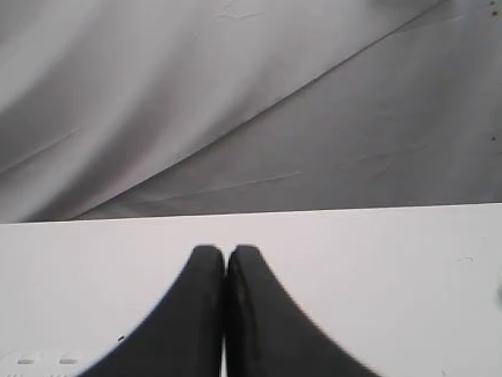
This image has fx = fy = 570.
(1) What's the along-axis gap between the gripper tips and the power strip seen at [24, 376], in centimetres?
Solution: 28.5
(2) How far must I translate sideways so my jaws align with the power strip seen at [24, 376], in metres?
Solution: 0.159 to the left
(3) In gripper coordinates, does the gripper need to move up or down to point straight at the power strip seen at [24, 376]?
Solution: down
